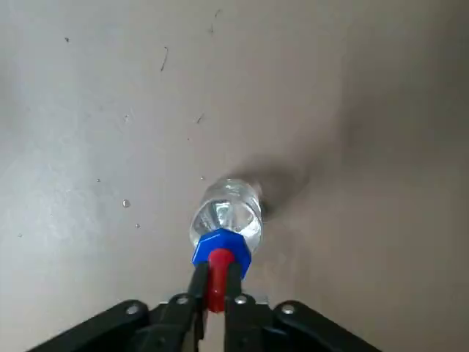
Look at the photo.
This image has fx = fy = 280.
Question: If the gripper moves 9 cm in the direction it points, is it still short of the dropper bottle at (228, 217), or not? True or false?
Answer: False

